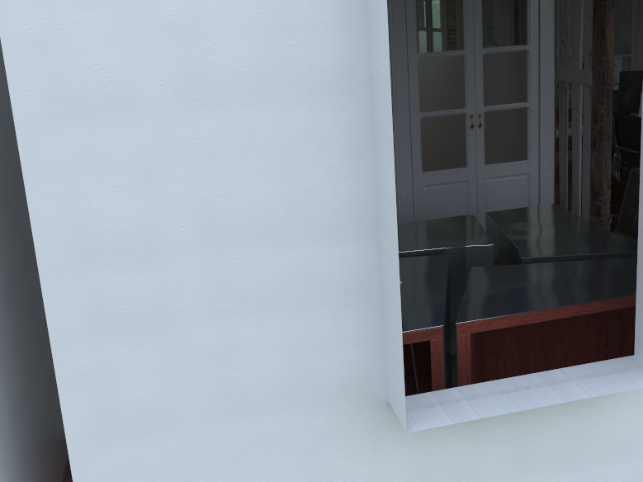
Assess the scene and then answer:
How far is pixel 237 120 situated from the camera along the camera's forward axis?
2.17 m

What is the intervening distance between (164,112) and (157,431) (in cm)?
102

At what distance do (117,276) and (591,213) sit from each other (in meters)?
4.40

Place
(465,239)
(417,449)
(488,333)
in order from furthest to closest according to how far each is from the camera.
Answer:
1. (465,239)
2. (488,333)
3. (417,449)

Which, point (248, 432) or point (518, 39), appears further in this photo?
point (518, 39)

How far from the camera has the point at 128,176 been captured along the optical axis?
84.7 inches

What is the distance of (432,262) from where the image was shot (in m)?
3.85

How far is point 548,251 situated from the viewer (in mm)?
3876

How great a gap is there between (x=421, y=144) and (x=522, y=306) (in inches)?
92.7

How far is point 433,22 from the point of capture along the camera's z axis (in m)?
5.12

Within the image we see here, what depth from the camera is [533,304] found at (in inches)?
128

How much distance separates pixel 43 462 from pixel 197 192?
1.55m

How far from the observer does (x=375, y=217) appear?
2.35 meters

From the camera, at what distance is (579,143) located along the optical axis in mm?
5697

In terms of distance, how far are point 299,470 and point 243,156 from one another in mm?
1105

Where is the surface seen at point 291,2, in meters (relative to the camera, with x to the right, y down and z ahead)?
(-0.09, -0.70, 2.10)

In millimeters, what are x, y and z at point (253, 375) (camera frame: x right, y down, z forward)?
(-219, 434, 2427)

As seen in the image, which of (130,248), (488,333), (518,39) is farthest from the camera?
(518,39)

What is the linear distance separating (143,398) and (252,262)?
21.7 inches

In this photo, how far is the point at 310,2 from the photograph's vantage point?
6.91 ft

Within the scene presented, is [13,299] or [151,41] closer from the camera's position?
[151,41]

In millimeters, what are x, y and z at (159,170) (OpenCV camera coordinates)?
(-480, -210, 2167)

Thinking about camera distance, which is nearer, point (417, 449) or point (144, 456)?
point (144, 456)
